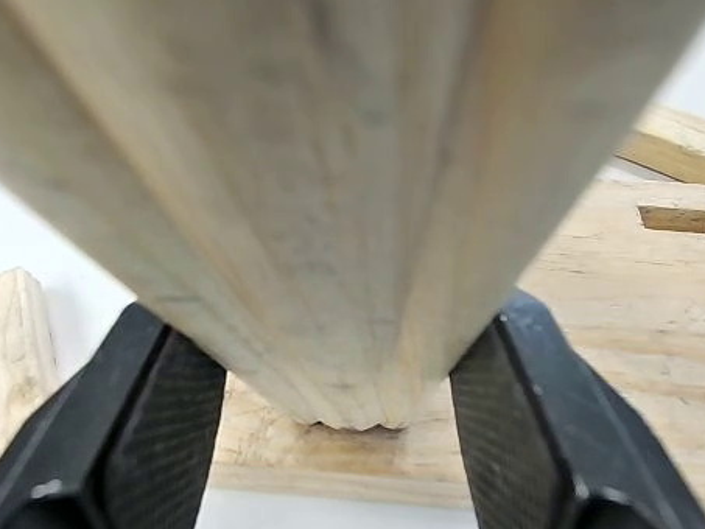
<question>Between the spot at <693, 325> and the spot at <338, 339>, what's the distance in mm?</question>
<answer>~104 millimeters</answer>
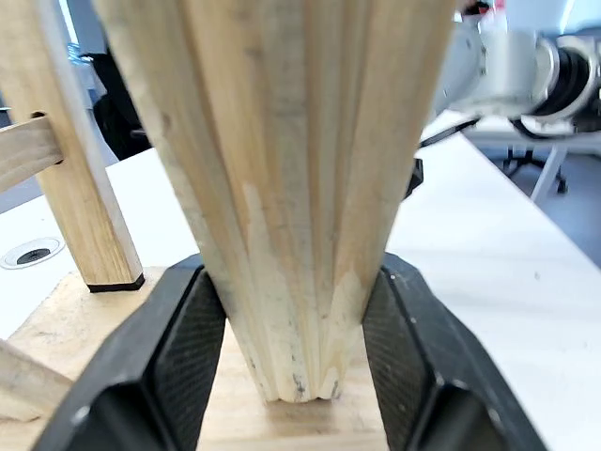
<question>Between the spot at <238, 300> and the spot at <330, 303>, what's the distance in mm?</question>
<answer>~25 millimeters</answer>
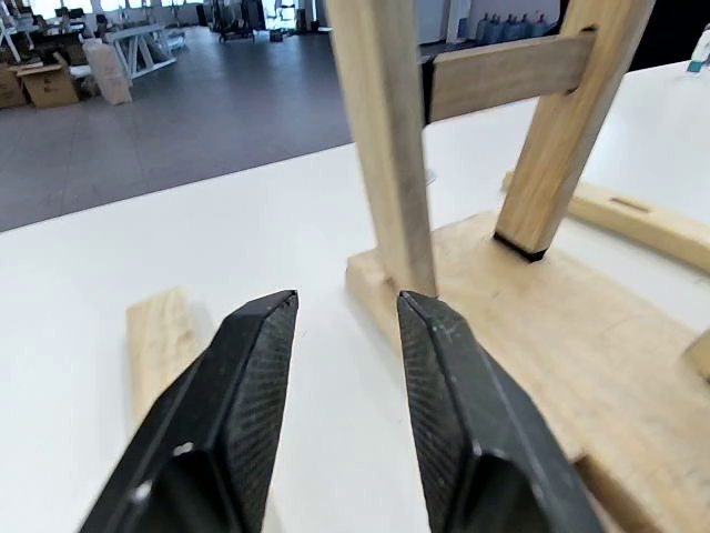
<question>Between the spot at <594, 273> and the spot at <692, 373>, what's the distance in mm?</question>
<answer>~76 millimeters</answer>
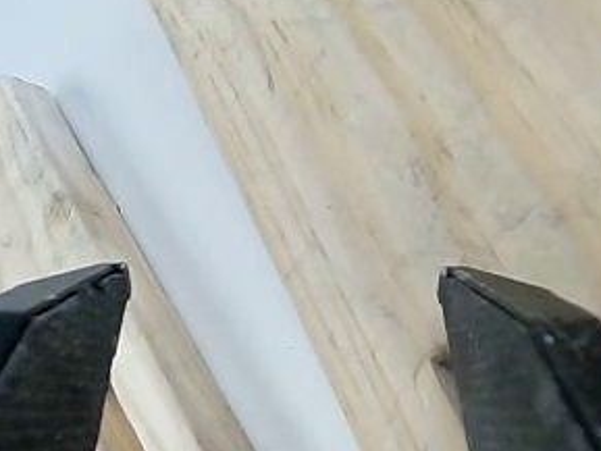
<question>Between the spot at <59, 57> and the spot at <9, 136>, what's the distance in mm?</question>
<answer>~32 millimeters</answer>
